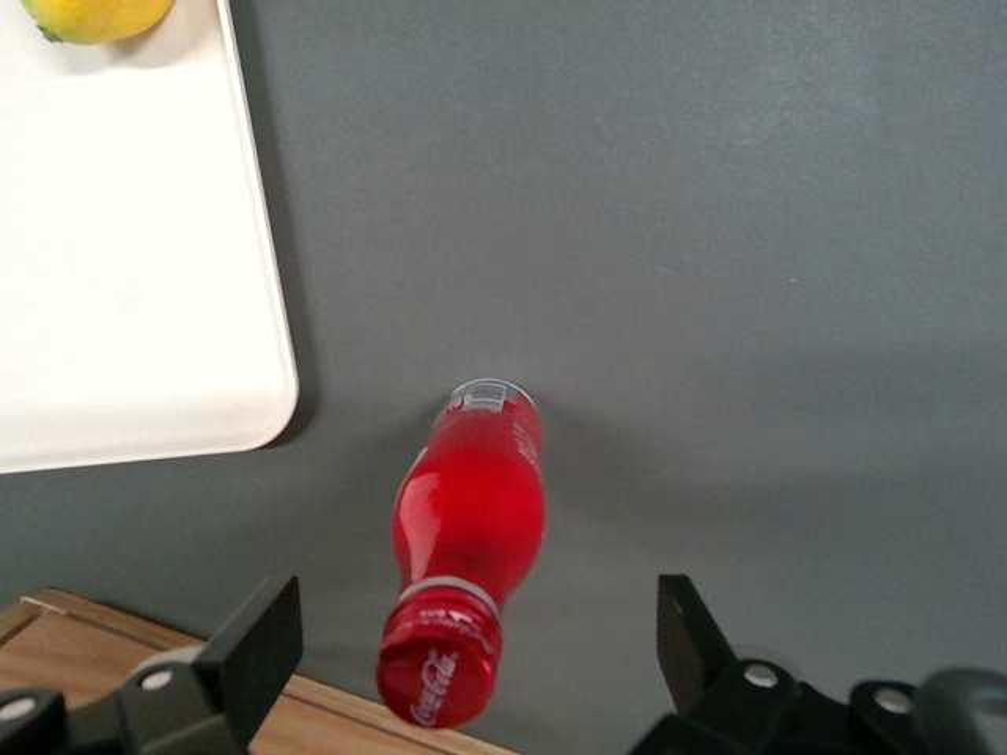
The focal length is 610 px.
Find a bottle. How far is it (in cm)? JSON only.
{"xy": [469, 504], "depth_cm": 18.4}
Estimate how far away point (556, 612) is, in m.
0.336
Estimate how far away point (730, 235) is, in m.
0.290
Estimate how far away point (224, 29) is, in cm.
26.3
